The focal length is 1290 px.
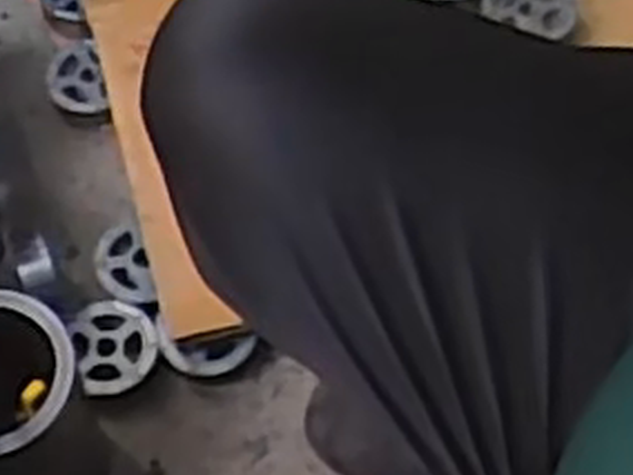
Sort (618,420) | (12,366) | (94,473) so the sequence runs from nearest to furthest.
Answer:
(618,420) < (12,366) < (94,473)

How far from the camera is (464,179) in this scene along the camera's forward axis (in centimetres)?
57.1

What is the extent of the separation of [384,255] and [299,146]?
6.0 cm

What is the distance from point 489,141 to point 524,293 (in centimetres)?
6.9

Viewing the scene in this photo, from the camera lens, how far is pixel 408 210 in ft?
1.838

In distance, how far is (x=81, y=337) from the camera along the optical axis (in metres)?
1.013

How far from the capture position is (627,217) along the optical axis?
0.584 m

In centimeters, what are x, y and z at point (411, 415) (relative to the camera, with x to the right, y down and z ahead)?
(4.3, 8.1, 59.0)

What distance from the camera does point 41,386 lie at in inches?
32.64

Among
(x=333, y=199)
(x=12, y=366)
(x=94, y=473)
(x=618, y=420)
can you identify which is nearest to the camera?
(x=618, y=420)

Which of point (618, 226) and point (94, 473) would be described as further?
point (94, 473)

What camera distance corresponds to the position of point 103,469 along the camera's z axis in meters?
0.970

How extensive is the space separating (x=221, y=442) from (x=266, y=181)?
46.8 centimetres

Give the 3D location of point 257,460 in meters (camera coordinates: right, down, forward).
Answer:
(-0.045, 0.169, 0.982)

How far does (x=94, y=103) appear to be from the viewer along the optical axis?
44.58 inches

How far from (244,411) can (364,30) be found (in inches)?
19.03

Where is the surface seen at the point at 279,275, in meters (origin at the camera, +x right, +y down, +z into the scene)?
(-0.017, 0.017, 0.595)

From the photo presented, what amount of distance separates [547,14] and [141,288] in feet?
1.361

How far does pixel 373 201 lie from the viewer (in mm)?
557

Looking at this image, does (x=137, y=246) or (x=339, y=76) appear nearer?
(x=339, y=76)

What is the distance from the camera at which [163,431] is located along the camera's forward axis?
0.988 meters

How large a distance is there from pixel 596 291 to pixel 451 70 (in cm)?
11.8
